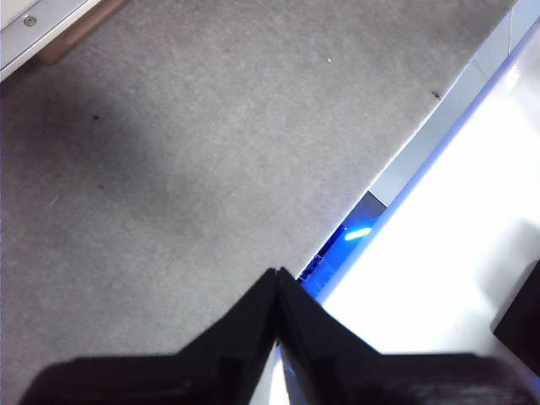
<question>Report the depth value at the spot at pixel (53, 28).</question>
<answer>about 23.2 centimetres</answer>
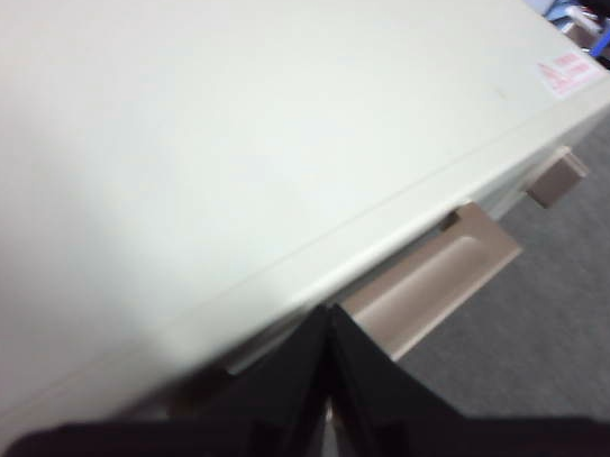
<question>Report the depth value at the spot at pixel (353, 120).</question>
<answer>about 17.5 centimetres</answer>
